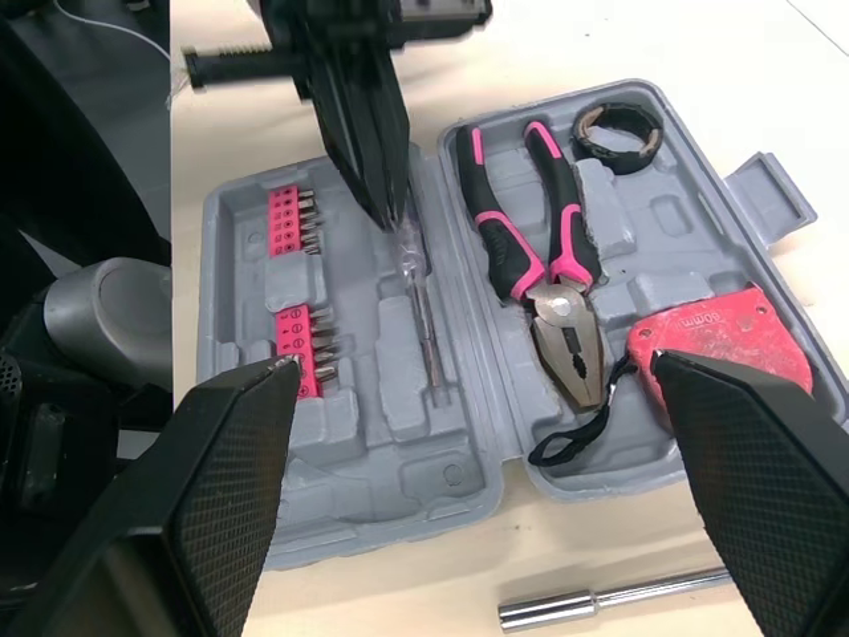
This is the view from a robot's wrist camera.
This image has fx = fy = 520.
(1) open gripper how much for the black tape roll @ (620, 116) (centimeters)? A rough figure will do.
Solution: 4
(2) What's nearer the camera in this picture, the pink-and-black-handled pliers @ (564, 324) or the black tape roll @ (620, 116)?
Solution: pink-and-black-handled pliers
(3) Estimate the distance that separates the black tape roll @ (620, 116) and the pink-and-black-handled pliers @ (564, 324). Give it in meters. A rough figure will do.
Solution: 0.13
